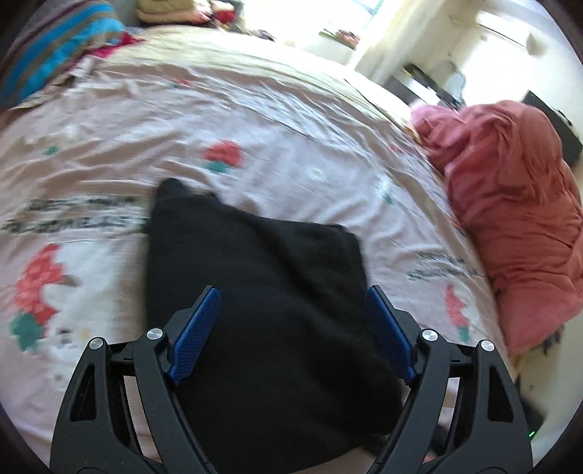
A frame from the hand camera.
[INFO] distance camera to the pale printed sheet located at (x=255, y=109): 390mm
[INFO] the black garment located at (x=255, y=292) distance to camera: 156mm
